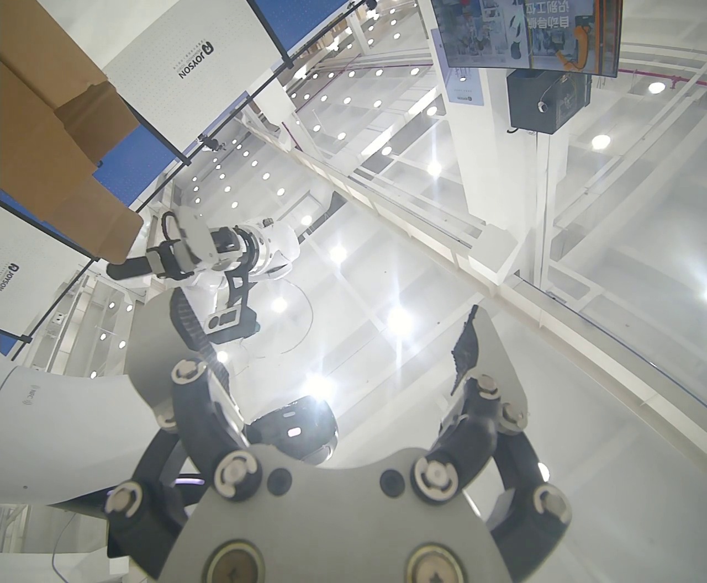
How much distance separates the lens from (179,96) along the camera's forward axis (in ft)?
7.526

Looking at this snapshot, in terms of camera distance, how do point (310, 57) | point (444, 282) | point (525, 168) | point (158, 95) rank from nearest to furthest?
point (158, 95)
point (525, 168)
point (444, 282)
point (310, 57)

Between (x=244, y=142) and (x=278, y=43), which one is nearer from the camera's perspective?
(x=278, y=43)

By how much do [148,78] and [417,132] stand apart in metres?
6.406

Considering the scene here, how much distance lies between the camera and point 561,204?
496.0 centimetres

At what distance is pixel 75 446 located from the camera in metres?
0.366

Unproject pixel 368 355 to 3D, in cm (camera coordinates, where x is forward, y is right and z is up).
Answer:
(559.1, 64.0, -123.8)

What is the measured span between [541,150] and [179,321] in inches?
188.55

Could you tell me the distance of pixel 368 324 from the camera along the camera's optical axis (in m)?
5.857

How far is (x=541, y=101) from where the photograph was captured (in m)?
2.535

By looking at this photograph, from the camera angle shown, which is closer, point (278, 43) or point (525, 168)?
point (278, 43)

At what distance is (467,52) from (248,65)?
193.9cm

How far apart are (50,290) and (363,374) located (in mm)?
4903

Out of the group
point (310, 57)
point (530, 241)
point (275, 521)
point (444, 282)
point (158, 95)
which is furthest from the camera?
point (310, 57)

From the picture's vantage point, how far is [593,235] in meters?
4.702

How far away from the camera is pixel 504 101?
2.851 m

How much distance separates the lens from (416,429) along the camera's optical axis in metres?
4.448

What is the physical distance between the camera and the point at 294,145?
7.336 m

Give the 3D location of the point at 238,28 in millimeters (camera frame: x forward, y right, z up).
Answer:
(2192, -890, 2403)

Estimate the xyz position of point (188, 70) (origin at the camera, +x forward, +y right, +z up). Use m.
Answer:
(2.219, -1.341, 2.023)

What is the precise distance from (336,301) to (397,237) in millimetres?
2190

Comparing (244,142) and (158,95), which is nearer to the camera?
(158,95)

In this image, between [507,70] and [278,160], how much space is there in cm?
673.7
